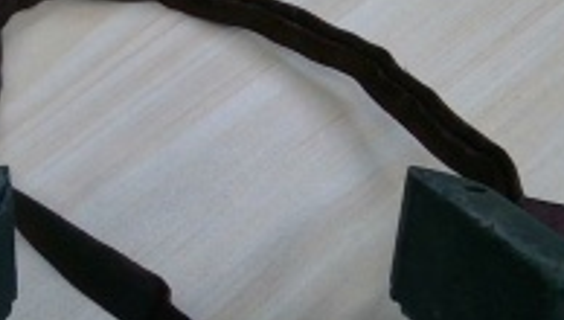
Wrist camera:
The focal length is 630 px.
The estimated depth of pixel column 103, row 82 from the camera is 18.0 cm.
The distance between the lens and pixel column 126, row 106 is 17.7 cm.
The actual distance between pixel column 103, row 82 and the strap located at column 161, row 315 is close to 7.4 cm.
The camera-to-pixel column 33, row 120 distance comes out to 17.0 cm.
